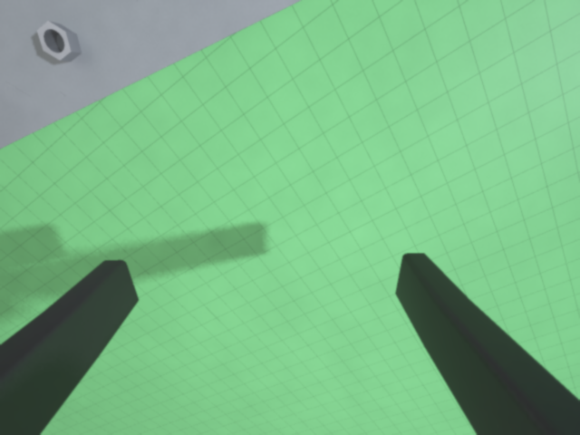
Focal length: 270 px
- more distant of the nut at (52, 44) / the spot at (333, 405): spot at (333, 405)
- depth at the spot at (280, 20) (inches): 5
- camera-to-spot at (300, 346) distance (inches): 8
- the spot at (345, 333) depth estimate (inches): 8
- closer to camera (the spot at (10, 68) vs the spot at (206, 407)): spot at (10, 68)
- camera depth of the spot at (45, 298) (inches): 8
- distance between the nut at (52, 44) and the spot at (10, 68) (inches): 1
